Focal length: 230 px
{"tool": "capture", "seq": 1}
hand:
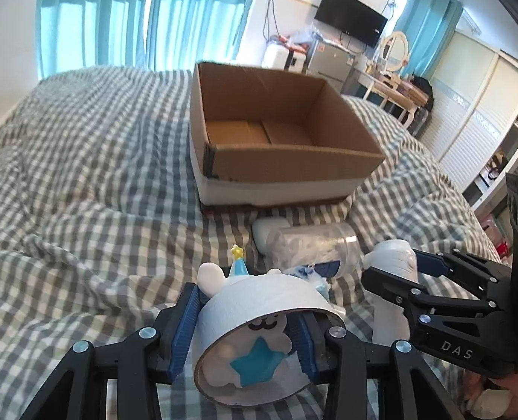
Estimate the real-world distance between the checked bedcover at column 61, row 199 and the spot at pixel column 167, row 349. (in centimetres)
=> 25.7
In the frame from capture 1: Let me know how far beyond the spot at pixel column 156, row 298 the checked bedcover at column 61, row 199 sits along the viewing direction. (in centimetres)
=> 3.9
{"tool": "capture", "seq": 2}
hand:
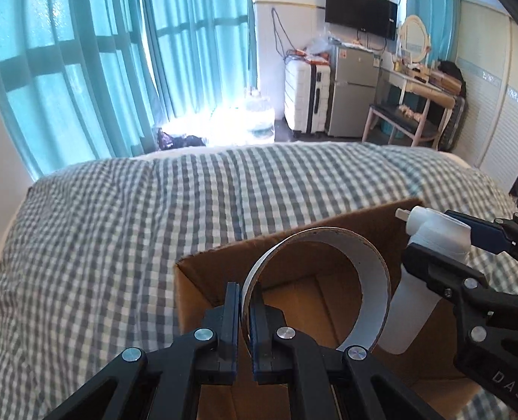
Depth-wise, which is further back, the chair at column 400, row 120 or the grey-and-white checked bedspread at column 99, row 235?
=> chair
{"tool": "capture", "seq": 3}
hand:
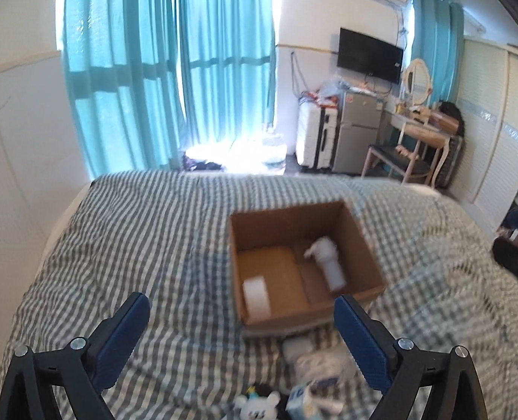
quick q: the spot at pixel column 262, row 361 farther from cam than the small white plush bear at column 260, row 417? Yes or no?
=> Yes
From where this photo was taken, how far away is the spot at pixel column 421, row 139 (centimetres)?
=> 125.6
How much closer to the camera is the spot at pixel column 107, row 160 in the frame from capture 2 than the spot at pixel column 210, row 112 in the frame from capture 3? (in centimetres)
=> 178.8
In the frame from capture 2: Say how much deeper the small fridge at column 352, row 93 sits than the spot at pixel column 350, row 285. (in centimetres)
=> 132.8
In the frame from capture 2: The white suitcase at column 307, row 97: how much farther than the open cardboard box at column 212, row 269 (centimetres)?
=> 141.1
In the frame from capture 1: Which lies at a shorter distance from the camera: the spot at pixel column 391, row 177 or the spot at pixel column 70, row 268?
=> spot at pixel column 70, row 268
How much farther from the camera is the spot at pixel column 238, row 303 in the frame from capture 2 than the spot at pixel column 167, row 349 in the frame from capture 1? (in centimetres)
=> 3.6
